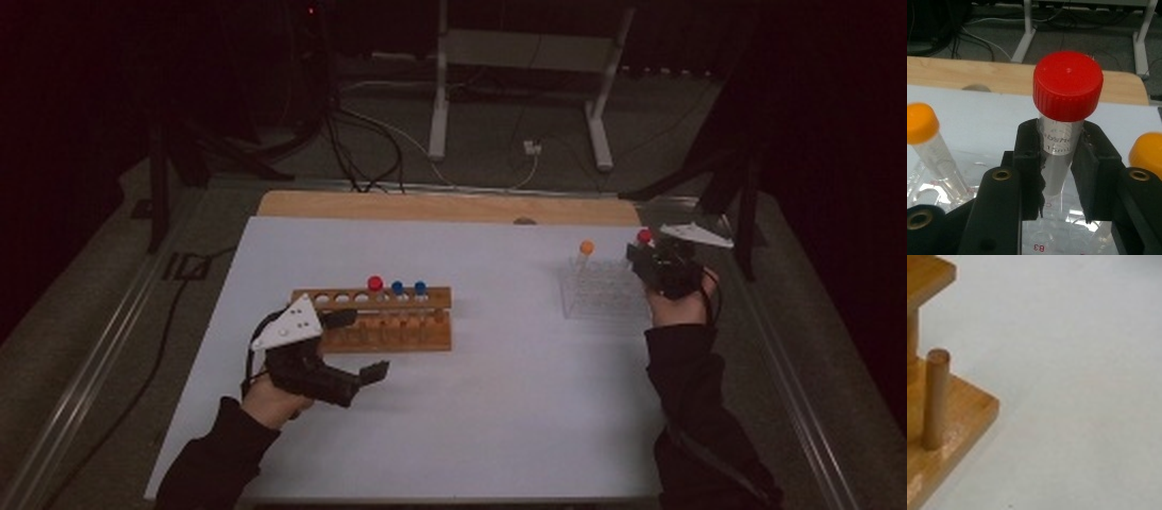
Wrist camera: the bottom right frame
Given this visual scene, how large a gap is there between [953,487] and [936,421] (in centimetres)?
3.8

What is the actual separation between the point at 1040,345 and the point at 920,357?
0.078 meters

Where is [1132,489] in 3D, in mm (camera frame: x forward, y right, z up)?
(265, 48, -53)

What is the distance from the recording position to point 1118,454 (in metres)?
0.280

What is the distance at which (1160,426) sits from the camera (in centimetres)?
30.1

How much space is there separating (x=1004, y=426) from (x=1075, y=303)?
133 mm

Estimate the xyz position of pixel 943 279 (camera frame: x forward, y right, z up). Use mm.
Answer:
(229, -42, 47)

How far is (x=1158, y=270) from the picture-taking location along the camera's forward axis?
0.428 m

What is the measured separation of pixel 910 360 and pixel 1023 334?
0.100 m

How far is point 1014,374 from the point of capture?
0.311 m

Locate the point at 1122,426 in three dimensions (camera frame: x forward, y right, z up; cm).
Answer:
(29.6, 4.9, -2.4)

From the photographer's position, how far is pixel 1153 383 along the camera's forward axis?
0.326 meters

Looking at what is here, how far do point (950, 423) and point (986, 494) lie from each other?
1.51 inches

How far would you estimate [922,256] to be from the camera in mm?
233

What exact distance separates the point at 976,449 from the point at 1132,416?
3.70 inches

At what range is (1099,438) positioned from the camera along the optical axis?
28.6cm

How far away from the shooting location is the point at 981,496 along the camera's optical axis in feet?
0.815

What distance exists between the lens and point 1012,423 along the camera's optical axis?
11.14 inches
